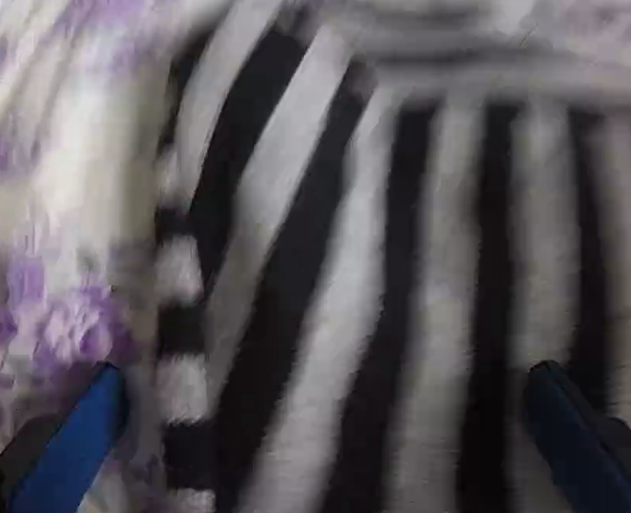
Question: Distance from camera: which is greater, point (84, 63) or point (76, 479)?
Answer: Point (84, 63)

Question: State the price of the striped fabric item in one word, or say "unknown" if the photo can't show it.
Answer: Unknown

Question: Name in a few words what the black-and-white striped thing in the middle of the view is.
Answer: A striped knit fabric item, possibly a garment

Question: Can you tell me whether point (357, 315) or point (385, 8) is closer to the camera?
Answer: Point (357, 315)

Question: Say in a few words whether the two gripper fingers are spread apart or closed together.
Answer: Spread apart

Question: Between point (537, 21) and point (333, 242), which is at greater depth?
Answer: Point (537, 21)

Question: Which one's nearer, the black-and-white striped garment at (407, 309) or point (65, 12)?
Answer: The black-and-white striped garment at (407, 309)

